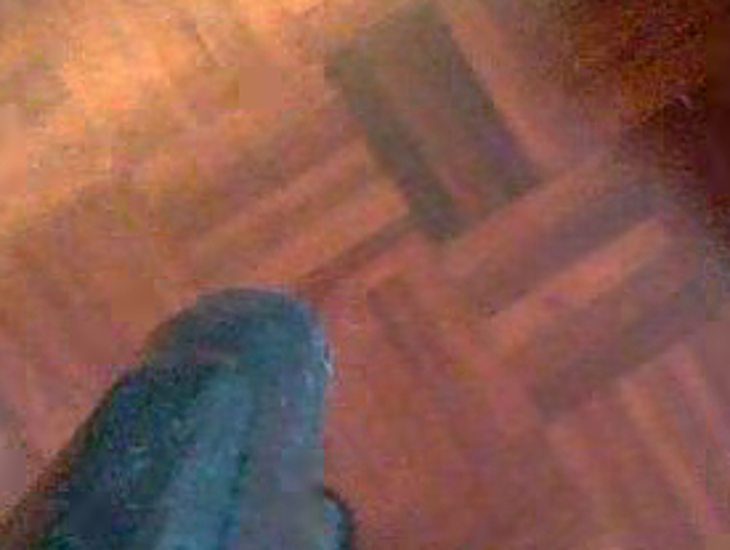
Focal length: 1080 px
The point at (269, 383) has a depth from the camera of 7.8 cm.
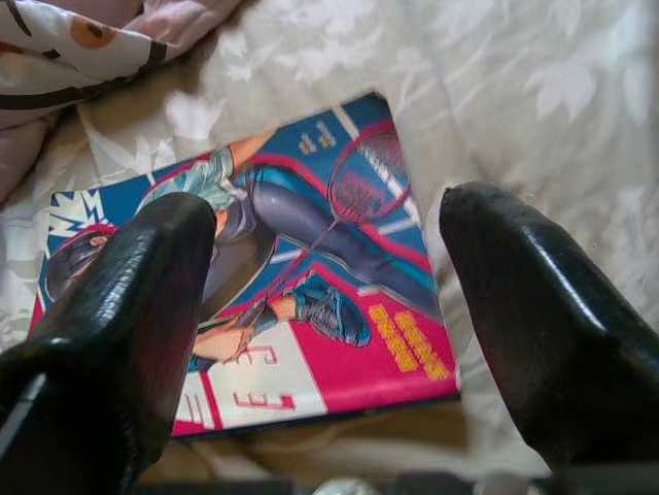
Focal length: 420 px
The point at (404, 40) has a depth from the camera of 24.8 cm.
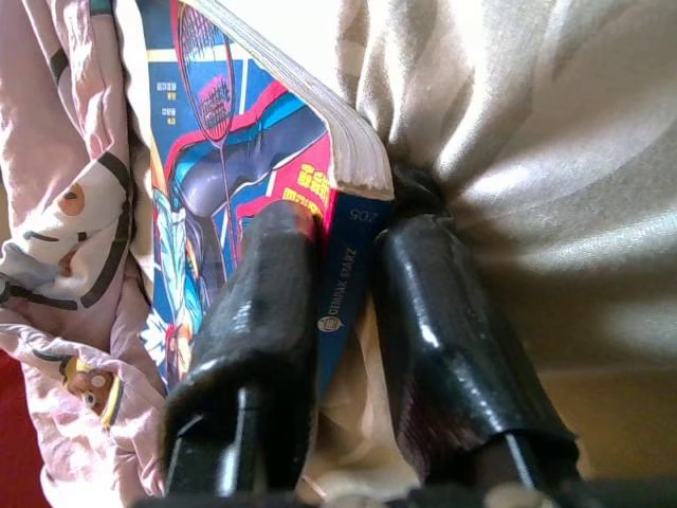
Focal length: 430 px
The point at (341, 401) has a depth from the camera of 11.3 cm.
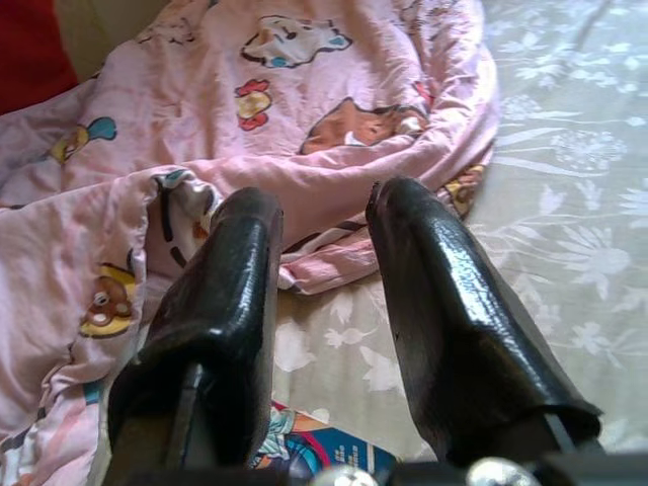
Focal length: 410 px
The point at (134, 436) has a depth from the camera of 6.2 cm.
